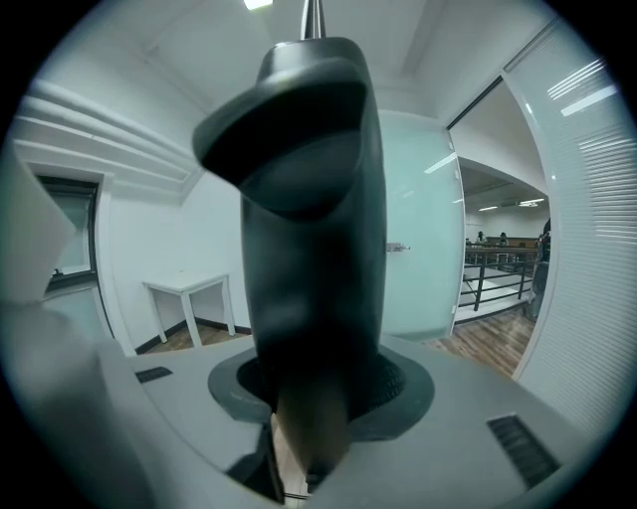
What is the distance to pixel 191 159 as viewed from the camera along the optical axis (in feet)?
3.905

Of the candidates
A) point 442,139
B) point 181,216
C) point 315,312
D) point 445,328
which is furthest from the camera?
point 181,216

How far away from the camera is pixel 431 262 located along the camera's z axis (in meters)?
1.243

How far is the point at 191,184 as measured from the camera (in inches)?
56.74

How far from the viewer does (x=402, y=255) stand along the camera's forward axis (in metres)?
1.266

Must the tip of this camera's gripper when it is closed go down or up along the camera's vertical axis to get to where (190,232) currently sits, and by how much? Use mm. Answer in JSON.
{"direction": "up", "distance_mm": 325}

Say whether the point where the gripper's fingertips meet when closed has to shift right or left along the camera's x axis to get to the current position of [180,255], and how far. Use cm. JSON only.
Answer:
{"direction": "left", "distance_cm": 179.0}

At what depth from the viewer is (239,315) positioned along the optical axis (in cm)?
156.4

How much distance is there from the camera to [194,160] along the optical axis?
1.219 meters

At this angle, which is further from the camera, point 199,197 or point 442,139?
point 199,197

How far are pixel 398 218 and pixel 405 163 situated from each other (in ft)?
1.775

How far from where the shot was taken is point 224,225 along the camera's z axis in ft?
4.759

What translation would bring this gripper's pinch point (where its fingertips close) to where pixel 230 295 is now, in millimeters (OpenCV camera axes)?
(-1015, 422, 1434)

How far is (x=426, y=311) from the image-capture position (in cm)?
129.9

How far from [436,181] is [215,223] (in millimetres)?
2329

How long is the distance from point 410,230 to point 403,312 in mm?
803

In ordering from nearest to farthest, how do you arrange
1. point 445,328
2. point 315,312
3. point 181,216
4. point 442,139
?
1. point 315,312
2. point 442,139
3. point 445,328
4. point 181,216

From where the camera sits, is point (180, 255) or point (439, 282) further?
point (180, 255)

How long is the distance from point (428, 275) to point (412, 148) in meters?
1.249

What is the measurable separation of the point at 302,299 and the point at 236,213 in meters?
1.680

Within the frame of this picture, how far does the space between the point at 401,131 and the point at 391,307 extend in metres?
1.749

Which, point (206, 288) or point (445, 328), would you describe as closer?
point (445, 328)

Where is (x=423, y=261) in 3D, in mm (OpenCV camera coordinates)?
(974, 72, 1251)

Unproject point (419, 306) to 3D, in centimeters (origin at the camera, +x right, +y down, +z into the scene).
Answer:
(99.6, 52.5, 130.0)

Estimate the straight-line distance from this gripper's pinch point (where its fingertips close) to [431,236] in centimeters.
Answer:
154.7

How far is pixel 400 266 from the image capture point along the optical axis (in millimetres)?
1279

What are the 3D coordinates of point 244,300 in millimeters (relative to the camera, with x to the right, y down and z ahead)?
(-841, 518, 1535)
